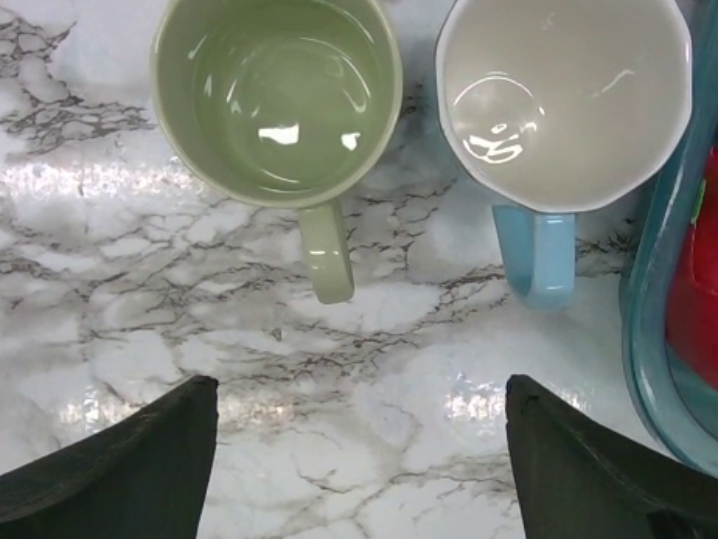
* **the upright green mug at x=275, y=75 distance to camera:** 12 inches
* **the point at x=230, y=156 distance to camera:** 11 inches
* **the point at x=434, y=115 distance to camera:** 12 inches
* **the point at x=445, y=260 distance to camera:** 12 inches
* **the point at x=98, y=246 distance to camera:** 12 inches
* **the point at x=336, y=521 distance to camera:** 13 inches
